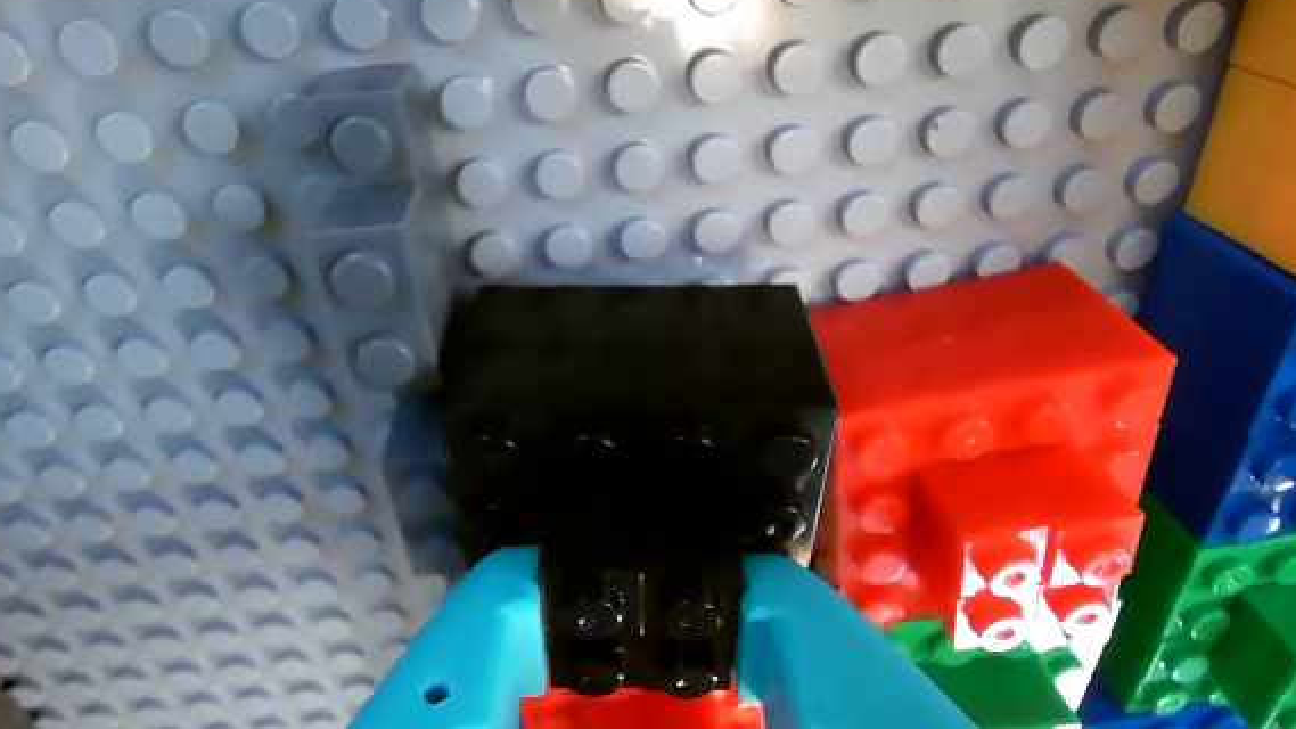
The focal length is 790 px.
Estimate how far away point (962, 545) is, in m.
0.067
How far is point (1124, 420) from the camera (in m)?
0.071
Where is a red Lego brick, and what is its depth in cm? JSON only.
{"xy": [1005, 390], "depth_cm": 7.1}
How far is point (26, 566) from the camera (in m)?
0.097
